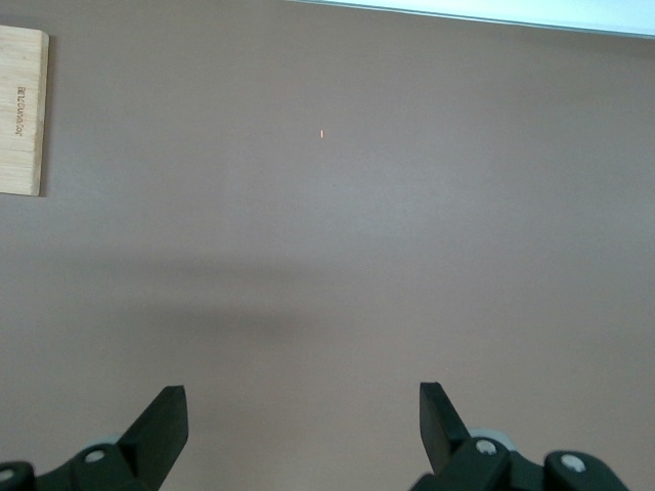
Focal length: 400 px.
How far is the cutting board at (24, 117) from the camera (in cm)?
57.5
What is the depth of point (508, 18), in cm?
58.7
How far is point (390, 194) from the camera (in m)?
0.598
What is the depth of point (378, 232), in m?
0.600
